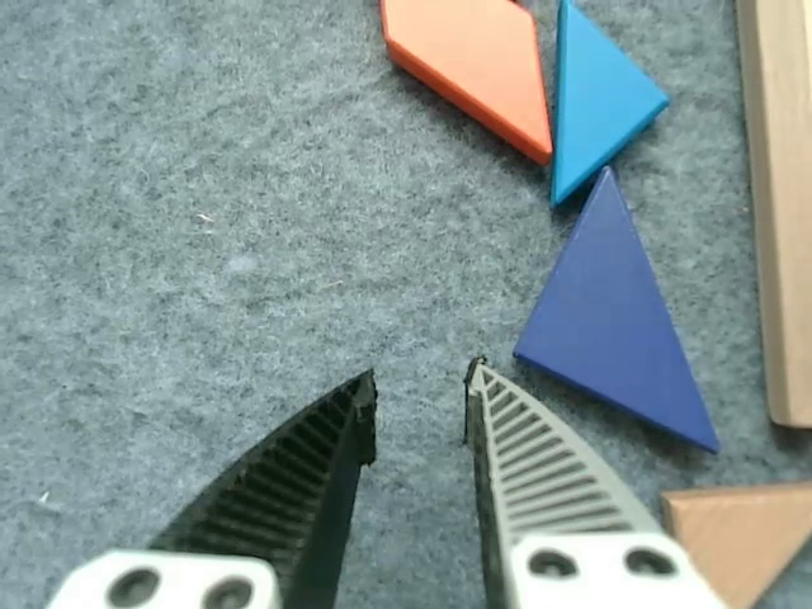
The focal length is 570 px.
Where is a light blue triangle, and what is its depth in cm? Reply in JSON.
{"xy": [598, 94], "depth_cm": 12.9}
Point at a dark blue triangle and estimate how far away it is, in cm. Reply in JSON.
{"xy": [615, 317], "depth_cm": 12.4}
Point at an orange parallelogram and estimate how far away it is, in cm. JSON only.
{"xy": [476, 64], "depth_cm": 13.3}
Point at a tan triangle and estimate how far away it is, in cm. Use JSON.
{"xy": [730, 532], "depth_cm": 11.7}
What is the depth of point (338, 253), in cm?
14.4
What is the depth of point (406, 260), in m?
0.141
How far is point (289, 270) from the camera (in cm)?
14.5
